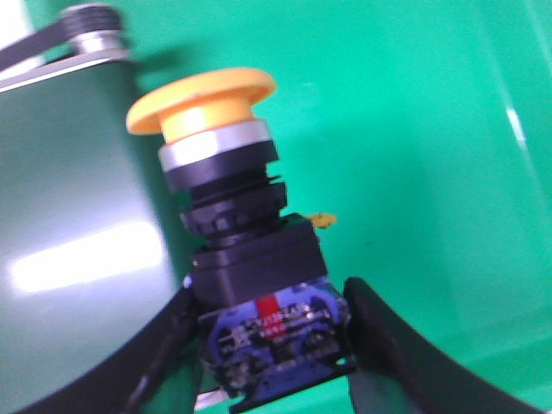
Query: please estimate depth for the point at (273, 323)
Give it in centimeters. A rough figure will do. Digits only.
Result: 9
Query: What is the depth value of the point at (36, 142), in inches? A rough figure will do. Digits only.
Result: 7
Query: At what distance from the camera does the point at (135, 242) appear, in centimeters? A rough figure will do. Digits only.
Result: 18
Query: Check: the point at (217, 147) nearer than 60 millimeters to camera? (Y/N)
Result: N
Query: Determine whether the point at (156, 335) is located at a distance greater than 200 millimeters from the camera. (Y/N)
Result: N
